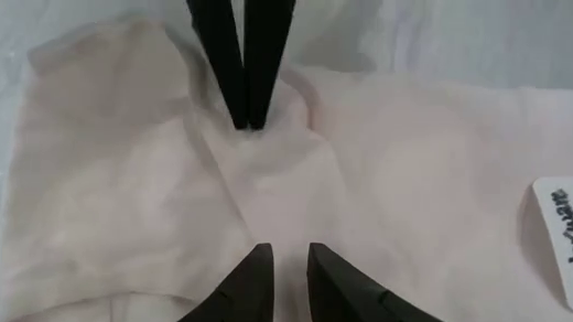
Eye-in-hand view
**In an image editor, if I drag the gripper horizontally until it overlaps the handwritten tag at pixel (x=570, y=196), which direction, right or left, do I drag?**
Right.

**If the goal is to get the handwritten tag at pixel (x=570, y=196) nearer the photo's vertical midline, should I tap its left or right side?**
Right.

